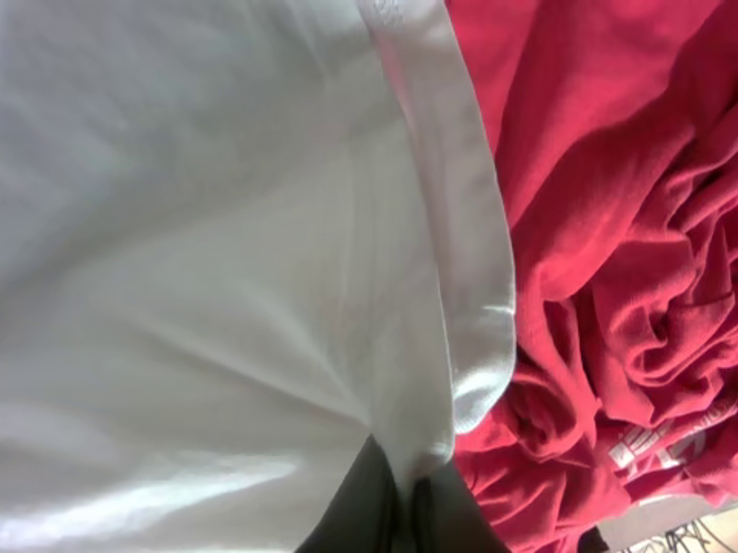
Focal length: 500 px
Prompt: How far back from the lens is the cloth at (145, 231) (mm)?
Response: Its depth is about 181 mm.

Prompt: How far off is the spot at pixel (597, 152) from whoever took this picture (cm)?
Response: I'd say 18.3 cm.

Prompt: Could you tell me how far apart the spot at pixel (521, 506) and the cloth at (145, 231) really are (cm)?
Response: Somewhere around 22.3 cm.

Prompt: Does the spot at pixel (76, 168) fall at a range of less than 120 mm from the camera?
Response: No.

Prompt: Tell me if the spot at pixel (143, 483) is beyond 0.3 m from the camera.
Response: No.

